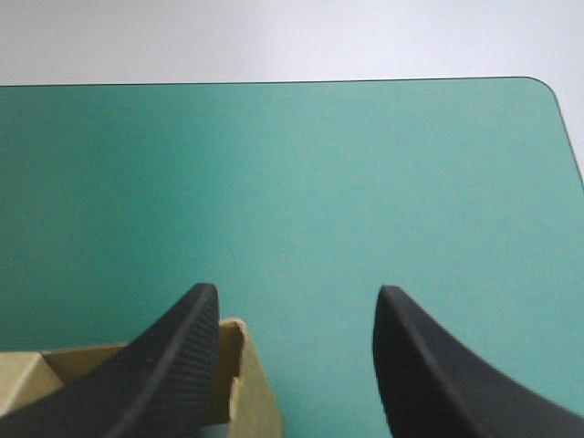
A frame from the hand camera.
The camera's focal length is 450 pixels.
Input: What is the depth value of the spot at x=95, y=395?
Output: 70 millimetres.
Input: Need depth of the spot at x=465, y=87 from the camera.
Output: 524 millimetres.
Input: Straight-line distance, the spot at x=310, y=267 to the spot at x=488, y=64?
Output: 329 millimetres.
Input: How far away from the viewer does the spot at x=376, y=267 sit?
Output: 430 millimetres.
